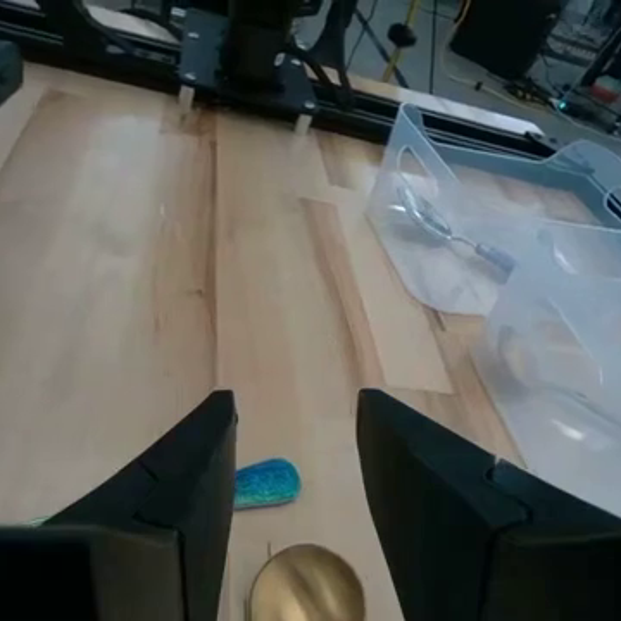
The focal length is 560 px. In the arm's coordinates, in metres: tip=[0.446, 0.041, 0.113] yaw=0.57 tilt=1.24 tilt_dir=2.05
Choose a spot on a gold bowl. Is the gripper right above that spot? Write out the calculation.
Gold bowl: at (306, 585)
Where the gripper would land: below the image
Offset right in the image: about 0.037 m
Offset up in the image: about 0.017 m
Image right, in the arm's axes = (cos(yaw), sin(yaw)) = (cos(0.57), sin(0.57)) = (0.842, 0.540)
Image up, in the arm's axes = (-sin(yaw), cos(yaw)) = (-0.540, 0.842)
Move = offset right * image right + offset up * image up = 0.037 * (0.842, 0.540) + 0.017 * (-0.540, 0.842) = (0.022, 0.034) m
Goal = tip + move = (0.446, 0.041) + (0.022, 0.034) = (0.468, 0.075) m
Distance to move = sqrt(0.022^2 + 0.034^2) = 0.040 m
Lined up (within 0.02 m)? 0.040 >= 0.02, so no
